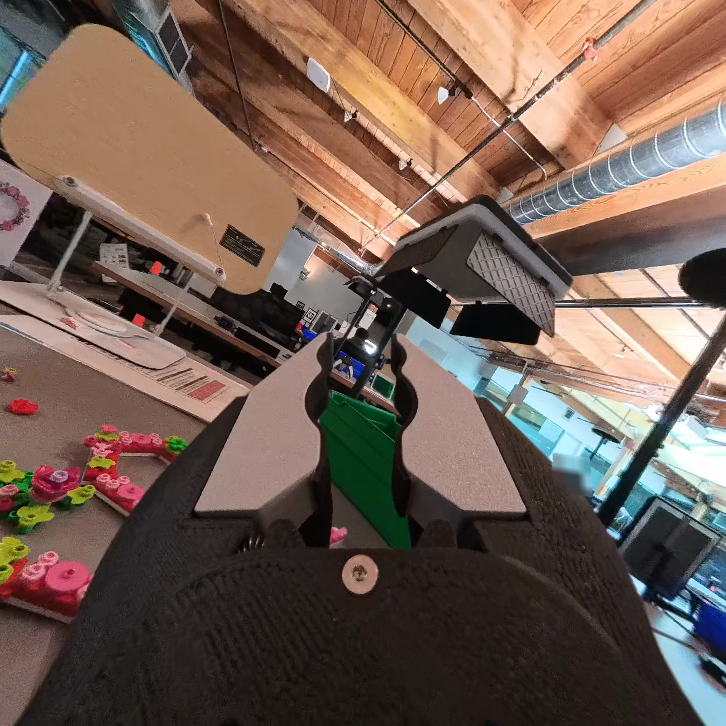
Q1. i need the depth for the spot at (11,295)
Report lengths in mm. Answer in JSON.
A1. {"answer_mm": 390}

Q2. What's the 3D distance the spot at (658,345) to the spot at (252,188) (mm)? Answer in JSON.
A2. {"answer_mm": 5988}

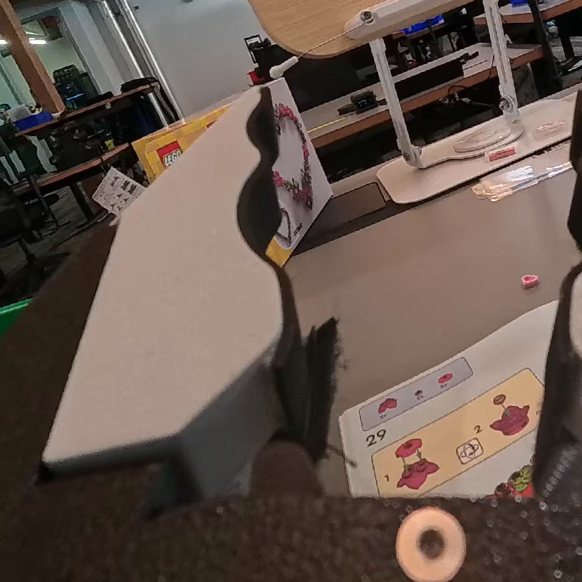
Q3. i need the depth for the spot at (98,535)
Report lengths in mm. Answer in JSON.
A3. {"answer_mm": 66}

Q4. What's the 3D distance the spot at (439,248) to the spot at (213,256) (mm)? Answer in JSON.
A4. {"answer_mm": 330}

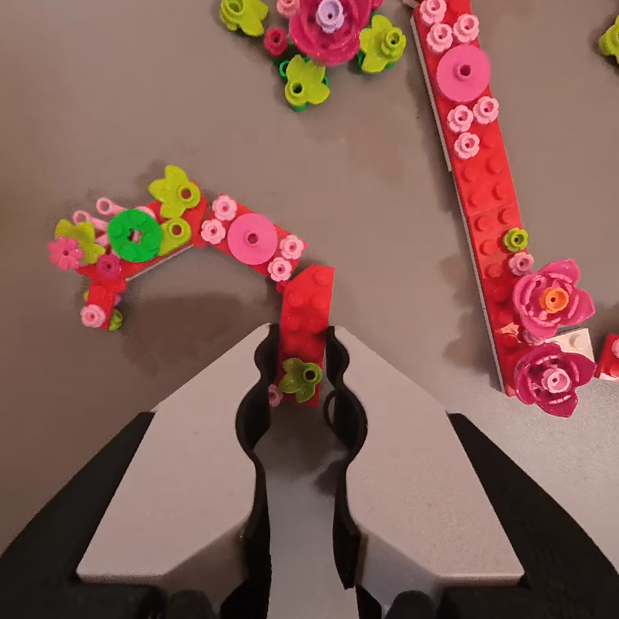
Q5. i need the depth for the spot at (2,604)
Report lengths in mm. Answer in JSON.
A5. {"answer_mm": 54}

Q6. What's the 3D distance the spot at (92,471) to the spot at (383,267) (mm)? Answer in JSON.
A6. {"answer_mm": 113}

